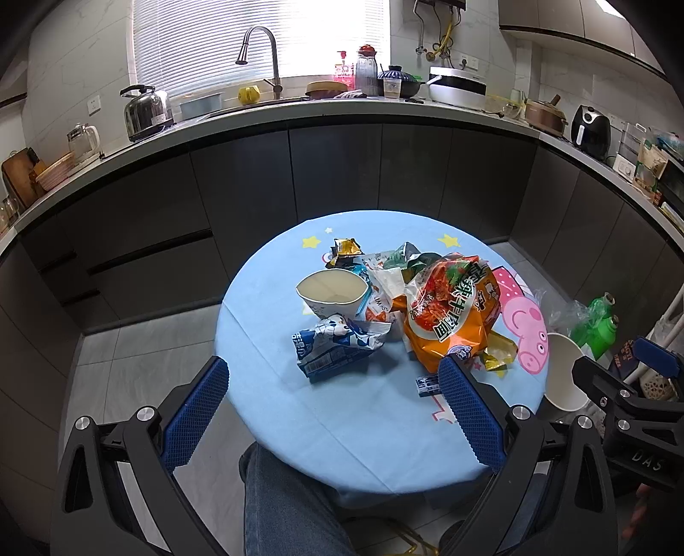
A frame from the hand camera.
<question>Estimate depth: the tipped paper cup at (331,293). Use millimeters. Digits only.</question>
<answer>338</answer>
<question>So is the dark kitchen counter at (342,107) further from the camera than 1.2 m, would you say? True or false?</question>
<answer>false</answer>
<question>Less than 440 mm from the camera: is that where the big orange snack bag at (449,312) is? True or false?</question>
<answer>true</answer>
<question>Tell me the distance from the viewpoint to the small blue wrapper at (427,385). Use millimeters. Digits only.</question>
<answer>290</answer>
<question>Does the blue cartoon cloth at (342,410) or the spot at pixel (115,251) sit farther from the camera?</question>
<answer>spot at pixel (115,251)</answer>
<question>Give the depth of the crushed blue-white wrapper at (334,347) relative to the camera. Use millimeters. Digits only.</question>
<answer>303</answer>
